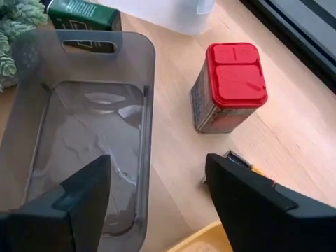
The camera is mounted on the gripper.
Input: How far left or right should I steer the arm to line up with the red tin at (229, 87)? Measure in millimeters.
Output: Right: 71mm
Input: How far must you still advance to be level with the grey tray at (91, 140)? Measure in millimeters.
Output: 150mm
Input: The grey tray at (91, 140) is on the left or the right of the end effector?
Output: Left
Input: Forward distance along the tool axis, fingertips to the red tin at (229, 87)? Measure in millimeters.
Output: 103mm
